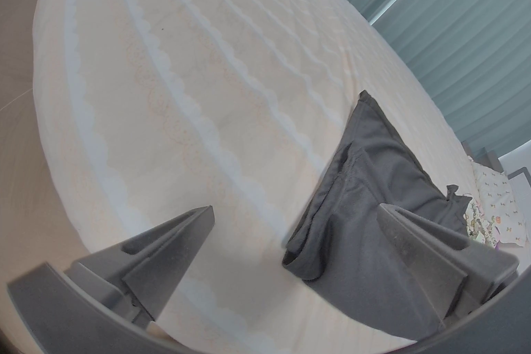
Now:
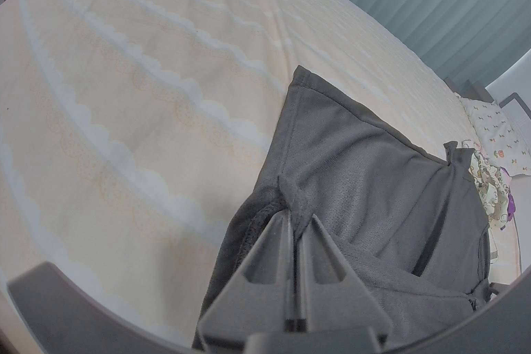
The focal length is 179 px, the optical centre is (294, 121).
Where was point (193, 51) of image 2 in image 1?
[303, 59]
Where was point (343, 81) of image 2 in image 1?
[383, 110]
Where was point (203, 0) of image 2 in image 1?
[302, 24]
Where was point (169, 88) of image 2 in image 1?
[294, 76]
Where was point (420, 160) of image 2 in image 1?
[426, 183]
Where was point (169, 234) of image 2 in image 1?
[294, 152]
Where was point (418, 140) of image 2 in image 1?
[427, 170]
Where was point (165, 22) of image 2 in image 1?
[284, 31]
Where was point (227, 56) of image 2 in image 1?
[322, 70]
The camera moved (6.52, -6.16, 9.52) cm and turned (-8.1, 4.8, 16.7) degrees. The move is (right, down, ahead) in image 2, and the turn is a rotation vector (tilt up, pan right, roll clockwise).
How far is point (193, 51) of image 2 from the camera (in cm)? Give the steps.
Same point in image 1: (303, 59)
Lens distortion: too large to triangulate
Depth ≈ 16.7 cm
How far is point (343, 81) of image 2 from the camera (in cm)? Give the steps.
Same point in image 1: (383, 110)
Lens distortion: too large to triangulate
Depth ≈ 27.1 cm
